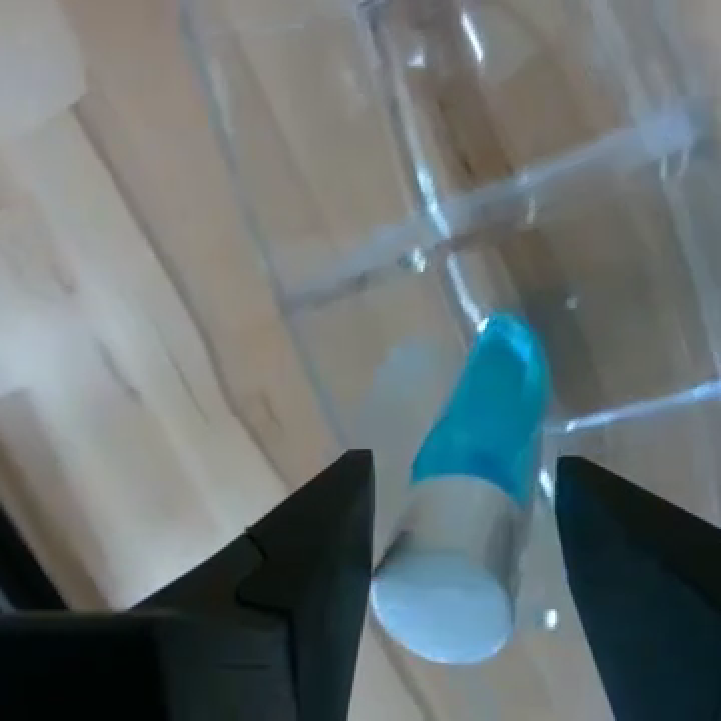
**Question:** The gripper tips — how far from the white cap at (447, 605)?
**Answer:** 2.9 cm

